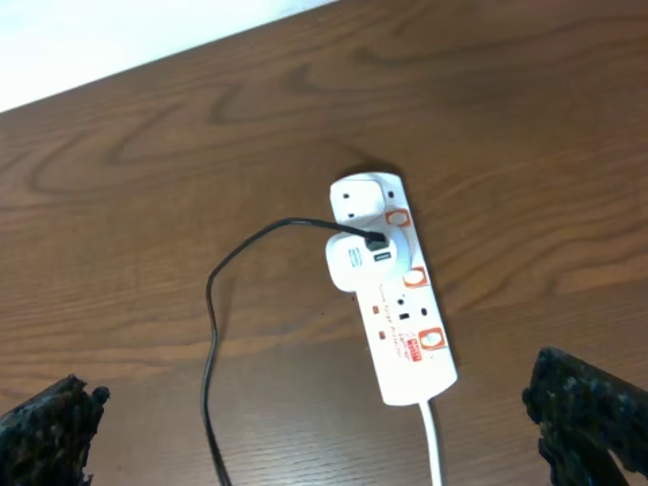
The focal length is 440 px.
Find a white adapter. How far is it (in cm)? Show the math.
Location: (380, 270)
Edges: (367, 338), (440, 317)
Apparent span = √((440 − 367)² + (338 − 317)²) = 76 px
True span ≈ 6.6 cm
Distance = focal length × true span / apparent span = 440 × 6.6 / 76 = 38.2 cm
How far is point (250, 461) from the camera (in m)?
0.41
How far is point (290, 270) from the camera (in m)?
0.44
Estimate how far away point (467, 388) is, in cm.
38.4
